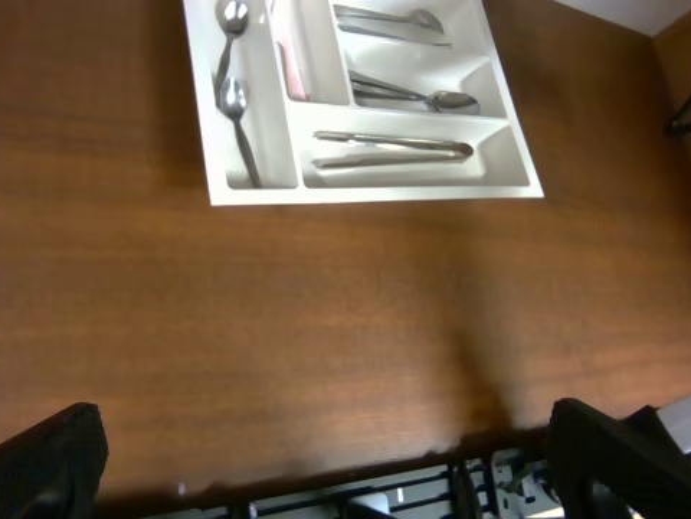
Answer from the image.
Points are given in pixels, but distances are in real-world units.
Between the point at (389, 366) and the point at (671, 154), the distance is 29 inches.
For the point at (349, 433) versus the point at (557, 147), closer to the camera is the point at (349, 433).
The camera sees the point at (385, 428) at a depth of 19 inches.
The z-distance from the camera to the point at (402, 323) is 21 inches.
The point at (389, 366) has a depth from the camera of 20 inches.
